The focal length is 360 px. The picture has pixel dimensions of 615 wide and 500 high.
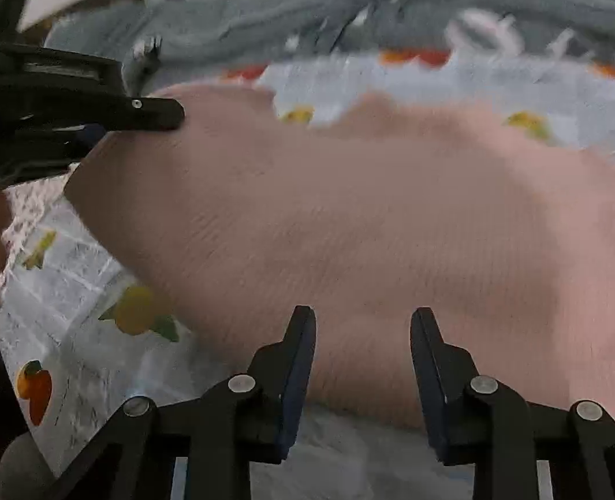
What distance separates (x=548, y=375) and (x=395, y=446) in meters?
0.070

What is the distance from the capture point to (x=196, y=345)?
0.661ft

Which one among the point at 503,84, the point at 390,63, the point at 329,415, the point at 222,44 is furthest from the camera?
the point at 222,44

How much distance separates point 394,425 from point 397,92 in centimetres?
32.3

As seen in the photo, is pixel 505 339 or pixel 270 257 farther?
pixel 270 257

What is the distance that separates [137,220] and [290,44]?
0.404 metres

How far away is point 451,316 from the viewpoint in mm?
141

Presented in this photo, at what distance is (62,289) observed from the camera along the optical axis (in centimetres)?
28.4

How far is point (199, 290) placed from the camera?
164 mm

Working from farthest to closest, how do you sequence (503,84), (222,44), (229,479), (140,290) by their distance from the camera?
1. (222,44)
2. (503,84)
3. (140,290)
4. (229,479)

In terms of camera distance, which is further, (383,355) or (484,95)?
(484,95)

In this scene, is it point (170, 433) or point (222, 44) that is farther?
point (222, 44)

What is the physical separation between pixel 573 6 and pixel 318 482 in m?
0.493

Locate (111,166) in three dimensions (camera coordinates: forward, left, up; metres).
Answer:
(0.167, 0.107, 0.042)

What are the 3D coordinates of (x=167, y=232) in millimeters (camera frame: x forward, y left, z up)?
(179, 74, 8)

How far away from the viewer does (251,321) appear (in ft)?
0.493

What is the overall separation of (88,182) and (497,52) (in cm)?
39.7

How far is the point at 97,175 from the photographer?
0.166 m

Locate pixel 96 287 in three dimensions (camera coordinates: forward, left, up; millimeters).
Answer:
(269, 184, -34)

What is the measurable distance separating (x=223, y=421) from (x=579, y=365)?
0.457 ft

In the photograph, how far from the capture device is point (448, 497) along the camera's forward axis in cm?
10.9

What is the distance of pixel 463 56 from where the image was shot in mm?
316

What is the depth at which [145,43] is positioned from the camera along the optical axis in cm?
51.4
